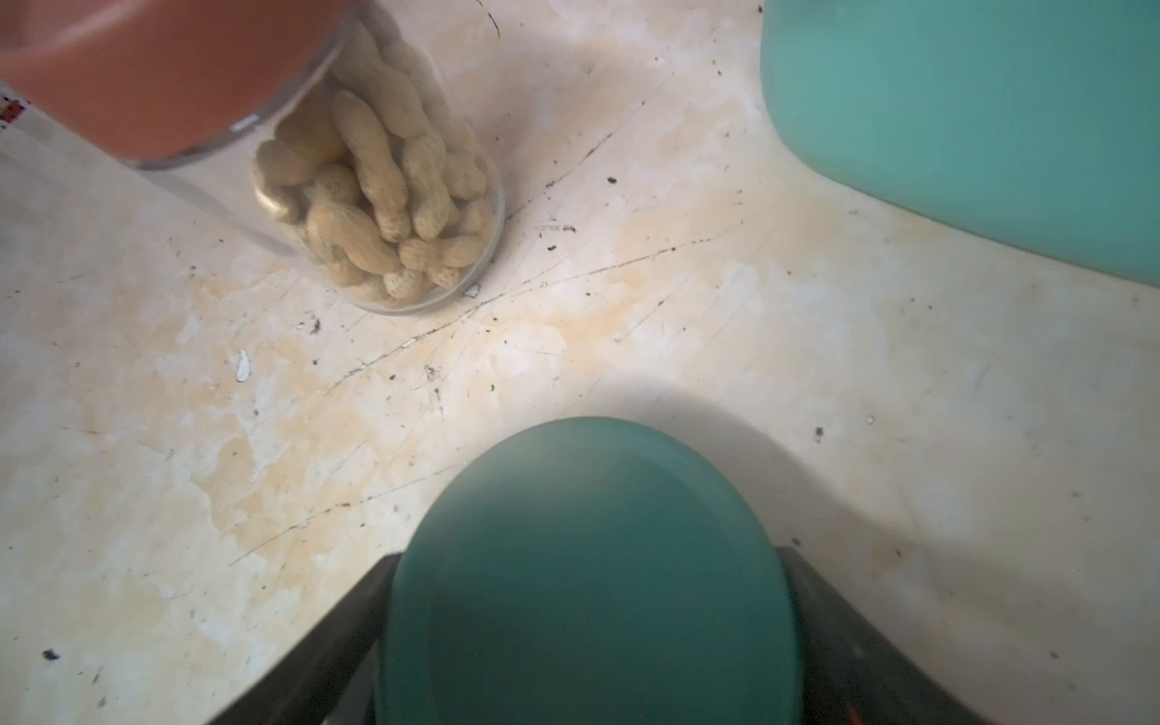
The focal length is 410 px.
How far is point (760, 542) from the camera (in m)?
0.080
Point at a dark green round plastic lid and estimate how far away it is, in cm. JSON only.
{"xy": [662, 605], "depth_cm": 7.4}
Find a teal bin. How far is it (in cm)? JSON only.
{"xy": [980, 112], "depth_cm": 9.9}
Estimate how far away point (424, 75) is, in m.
0.116
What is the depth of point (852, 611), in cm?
7.4
